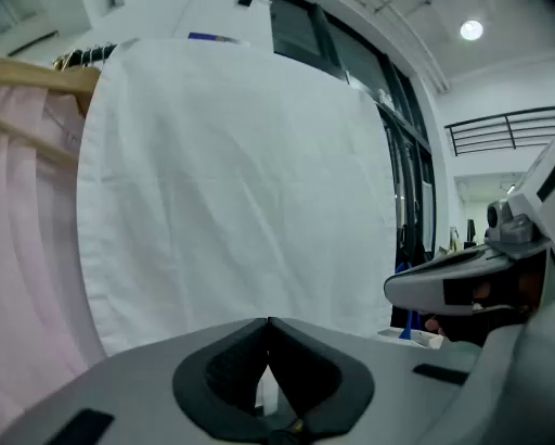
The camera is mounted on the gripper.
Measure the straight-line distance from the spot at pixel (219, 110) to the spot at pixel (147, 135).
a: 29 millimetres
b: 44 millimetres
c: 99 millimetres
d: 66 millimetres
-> c
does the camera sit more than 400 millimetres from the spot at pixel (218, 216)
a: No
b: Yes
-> a
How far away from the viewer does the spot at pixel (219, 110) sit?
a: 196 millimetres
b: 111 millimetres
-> a
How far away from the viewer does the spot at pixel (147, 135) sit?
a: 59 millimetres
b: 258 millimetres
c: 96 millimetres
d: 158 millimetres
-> d
